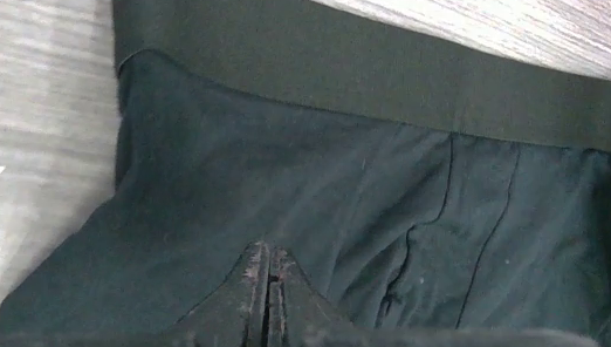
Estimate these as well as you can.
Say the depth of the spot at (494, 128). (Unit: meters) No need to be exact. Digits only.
0.25

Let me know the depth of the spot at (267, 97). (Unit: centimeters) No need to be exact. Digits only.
19

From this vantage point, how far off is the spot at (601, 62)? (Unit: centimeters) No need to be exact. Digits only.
28

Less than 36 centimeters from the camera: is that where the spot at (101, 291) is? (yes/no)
Yes.

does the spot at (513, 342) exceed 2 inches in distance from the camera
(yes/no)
No.

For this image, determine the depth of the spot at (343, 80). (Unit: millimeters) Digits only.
202

